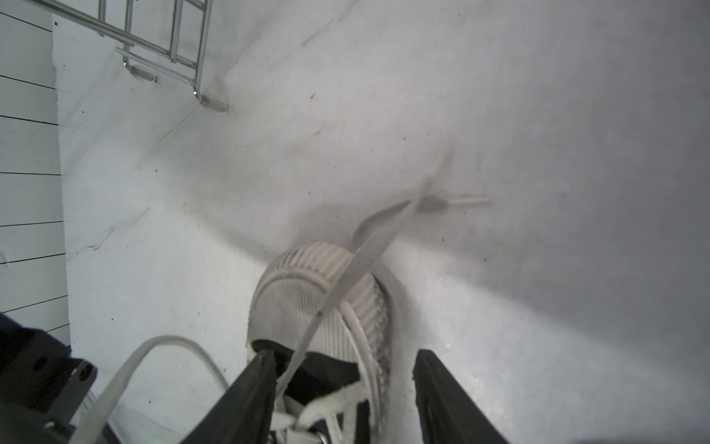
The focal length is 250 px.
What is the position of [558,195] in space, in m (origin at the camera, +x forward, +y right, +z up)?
(0.101, 0.086, 0.010)

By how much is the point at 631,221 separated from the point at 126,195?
421 mm

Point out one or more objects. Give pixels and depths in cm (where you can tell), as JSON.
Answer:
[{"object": "wire rack", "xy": [166, 46]}, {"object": "ribbed toe cap", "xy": [307, 300], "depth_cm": 11.9}]

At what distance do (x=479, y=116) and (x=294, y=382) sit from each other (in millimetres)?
149

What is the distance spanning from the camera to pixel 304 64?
153 millimetres

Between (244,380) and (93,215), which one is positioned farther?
(93,215)

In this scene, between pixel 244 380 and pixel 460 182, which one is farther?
pixel 460 182

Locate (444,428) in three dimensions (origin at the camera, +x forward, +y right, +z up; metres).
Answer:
(0.071, 0.028, -0.055)

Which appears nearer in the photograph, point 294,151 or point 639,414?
point 639,414

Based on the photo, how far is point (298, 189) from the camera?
0.538 feet

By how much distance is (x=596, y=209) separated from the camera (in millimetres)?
95

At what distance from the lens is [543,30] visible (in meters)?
0.098

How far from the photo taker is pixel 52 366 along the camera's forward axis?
12.2 cm

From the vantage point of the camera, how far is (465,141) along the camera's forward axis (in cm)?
11.5

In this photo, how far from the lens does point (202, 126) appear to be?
0.690ft

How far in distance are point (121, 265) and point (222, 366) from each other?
21.0 centimetres

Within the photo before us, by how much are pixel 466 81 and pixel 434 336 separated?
11.7cm

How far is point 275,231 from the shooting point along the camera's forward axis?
177mm
